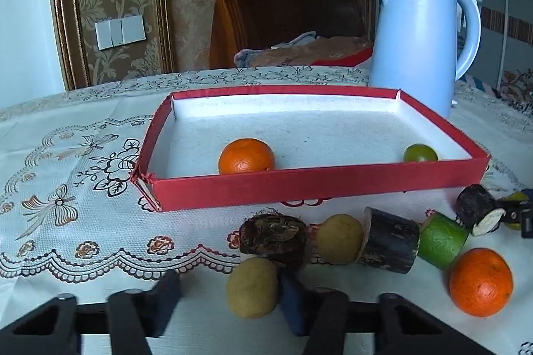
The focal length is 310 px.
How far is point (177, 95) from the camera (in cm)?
35.1
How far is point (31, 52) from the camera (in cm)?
67.2
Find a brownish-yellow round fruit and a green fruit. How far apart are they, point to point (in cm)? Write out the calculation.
Brownish-yellow round fruit: pixel (252, 282), depth ≈ 14.2 cm
Green fruit: pixel (417, 152), depth ≈ 23.2 cm
Offset across the image ≈ 17.5 cm
Depth offset = 23.2 - 14.2 = 9.0 cm
Distance = √(offset across the image² + depth offset²) = √(17.5² + 9.0²) = 19.7 cm
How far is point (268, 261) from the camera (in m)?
0.150
